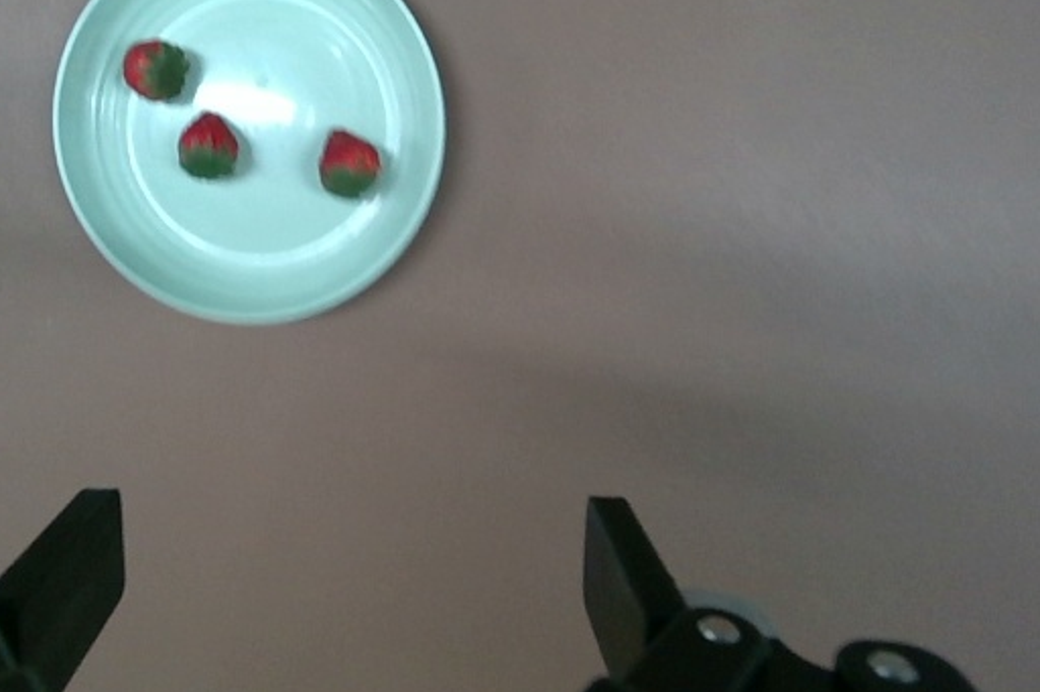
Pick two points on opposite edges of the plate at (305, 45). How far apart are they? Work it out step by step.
True span ≈ 19.8 cm
Edges: (53, 121), (443, 121)
Apparent span = 443 - 53 = 390 px
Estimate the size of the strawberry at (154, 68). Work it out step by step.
True span ≈ 3.1 cm
Edges: (122, 68), (187, 68)
Apparent span = 187 - 122 = 65 px
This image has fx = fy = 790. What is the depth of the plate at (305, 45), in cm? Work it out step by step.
Distance = focal length · true span / apparent span = 790 · 19.8 / 390 = 40.1 cm
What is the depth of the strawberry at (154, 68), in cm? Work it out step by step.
Distance = focal length · true span / apparent span = 790 · 3.1 / 65 = 37.7 cm
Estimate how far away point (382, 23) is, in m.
0.40
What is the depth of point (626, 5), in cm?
40.2
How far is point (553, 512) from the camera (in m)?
0.43
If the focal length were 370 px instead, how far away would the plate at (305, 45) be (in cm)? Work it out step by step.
Distance = focal length · true span / apparent span = 370 · 19.8 / 390 = 18.8 cm
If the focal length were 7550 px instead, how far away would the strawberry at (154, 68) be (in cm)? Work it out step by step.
Distance = focal length · true span / apparent span = 7550 · 3.1 / 65 = 360.1 cm
